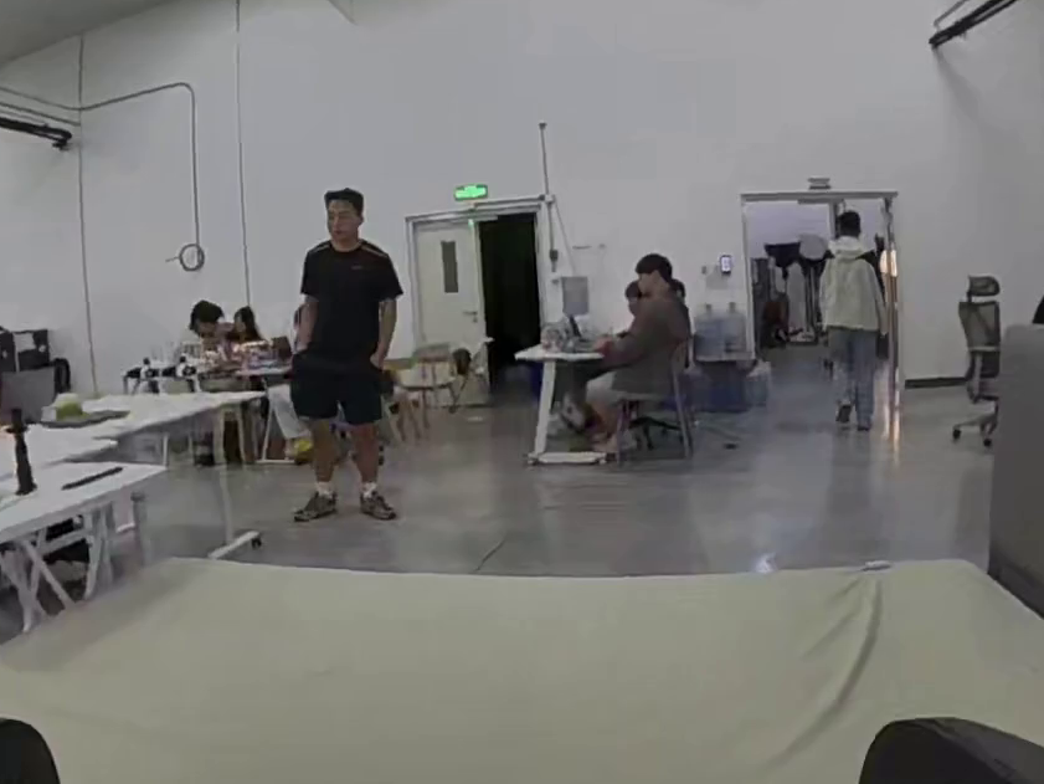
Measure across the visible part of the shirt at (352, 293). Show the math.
Physical size ≈ 57.8 cm
Edges: (352, 250), (352, 362)
Size in pixels = 362 − 250 = 112 px
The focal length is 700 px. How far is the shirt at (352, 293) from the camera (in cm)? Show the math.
Distance = focal length × physical size / size in pixels = 700 × 57.8 / 112 = 361.2 cm
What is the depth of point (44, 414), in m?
2.58
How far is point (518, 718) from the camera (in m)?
0.95
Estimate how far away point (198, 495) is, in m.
4.46
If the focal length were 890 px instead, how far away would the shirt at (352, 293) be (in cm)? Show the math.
Distance = focal length × physical size / size in pixels = 890 × 57.8 / 112 = 459.3 cm
